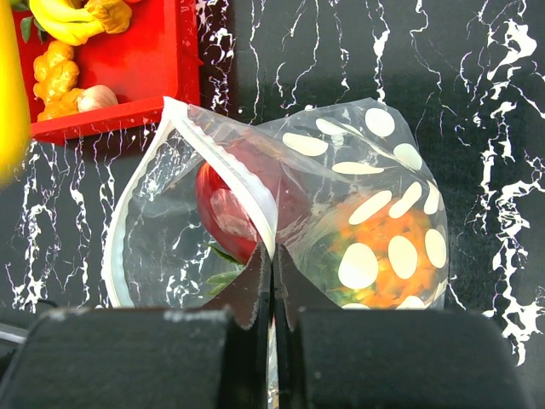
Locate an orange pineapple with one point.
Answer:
(383, 247)

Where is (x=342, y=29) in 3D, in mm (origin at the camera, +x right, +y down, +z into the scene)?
(73, -195, 362)

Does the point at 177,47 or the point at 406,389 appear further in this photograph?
the point at 177,47

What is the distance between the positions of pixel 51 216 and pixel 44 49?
245 mm

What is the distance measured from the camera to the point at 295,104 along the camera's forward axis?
1.229 feet

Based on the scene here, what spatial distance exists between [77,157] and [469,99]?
1.623ft

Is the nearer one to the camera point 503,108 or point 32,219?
point 503,108

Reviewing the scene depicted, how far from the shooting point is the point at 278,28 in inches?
15.14

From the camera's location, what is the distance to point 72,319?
34 millimetres

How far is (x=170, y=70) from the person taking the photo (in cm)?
33.4

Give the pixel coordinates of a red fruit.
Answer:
[226,209]

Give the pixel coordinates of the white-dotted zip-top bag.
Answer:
(375, 221)

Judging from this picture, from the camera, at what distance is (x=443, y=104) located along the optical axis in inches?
12.91

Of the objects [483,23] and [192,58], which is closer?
[483,23]

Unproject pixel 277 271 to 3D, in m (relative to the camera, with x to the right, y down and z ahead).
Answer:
(0.000, 0.021, 0.111)

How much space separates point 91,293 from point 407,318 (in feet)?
1.659

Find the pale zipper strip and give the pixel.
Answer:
(234,175)

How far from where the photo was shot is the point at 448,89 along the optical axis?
32.7cm

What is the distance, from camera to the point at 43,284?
47.9 cm

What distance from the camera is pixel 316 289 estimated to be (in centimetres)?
9.3

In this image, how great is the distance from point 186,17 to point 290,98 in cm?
15.4
